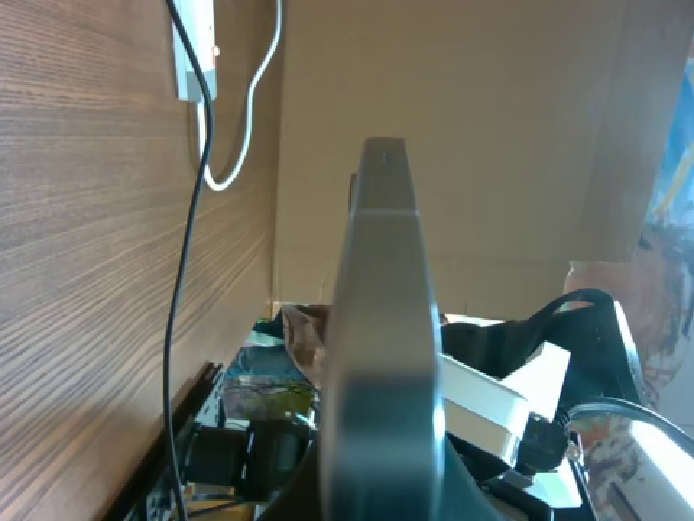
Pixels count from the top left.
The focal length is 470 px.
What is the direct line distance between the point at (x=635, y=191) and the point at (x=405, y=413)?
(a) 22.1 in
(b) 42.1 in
b
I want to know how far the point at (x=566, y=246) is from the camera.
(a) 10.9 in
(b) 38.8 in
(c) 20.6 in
b
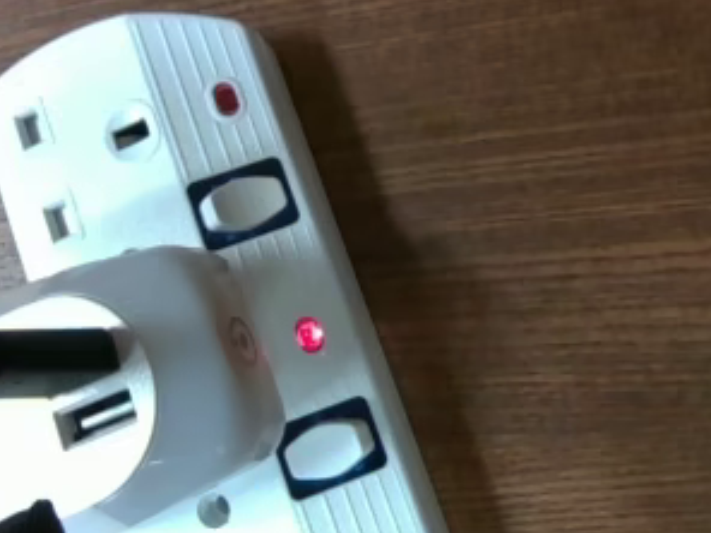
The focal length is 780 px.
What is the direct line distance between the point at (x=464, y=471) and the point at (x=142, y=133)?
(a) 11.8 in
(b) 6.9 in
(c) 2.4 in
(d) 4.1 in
d
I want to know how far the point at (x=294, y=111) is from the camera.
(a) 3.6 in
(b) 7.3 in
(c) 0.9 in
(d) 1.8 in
b
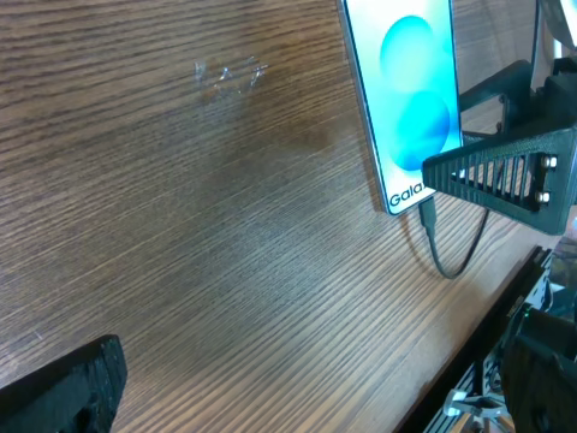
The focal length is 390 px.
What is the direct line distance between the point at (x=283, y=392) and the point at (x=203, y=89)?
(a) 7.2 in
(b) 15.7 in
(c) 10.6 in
a
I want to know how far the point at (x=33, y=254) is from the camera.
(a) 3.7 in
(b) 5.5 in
b
